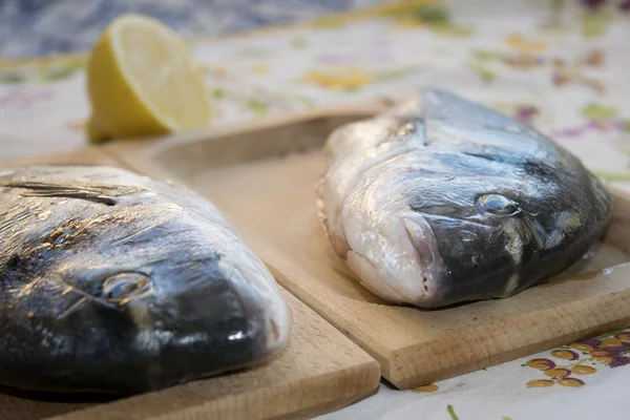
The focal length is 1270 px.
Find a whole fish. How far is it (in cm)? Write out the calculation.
Location: (455, 203)
Opposite edges: (320, 188), (608, 217)
Size in pixels = √((608 − 320)² + (217 − 188)²) = 289 px
Physical size ≈ 9.9 cm
Distance from the camera = focal length × physical size ÷ size in pixels = 1270 × 9.9 ÷ 289 = 43.5 cm
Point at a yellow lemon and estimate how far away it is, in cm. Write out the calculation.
Location: (143, 82)
Opposite edges: (102, 34), (185, 129)
Size in pixels = √((185 − 102)² + (129 − 34)²) = 126 px
Physical size ≈ 6.1 cm
Distance from the camera = focal length × physical size ÷ size in pixels = 1270 × 6.1 ÷ 126 = 61.5 cm
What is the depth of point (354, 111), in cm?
62.8
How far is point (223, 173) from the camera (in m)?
0.591
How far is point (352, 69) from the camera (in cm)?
84.0
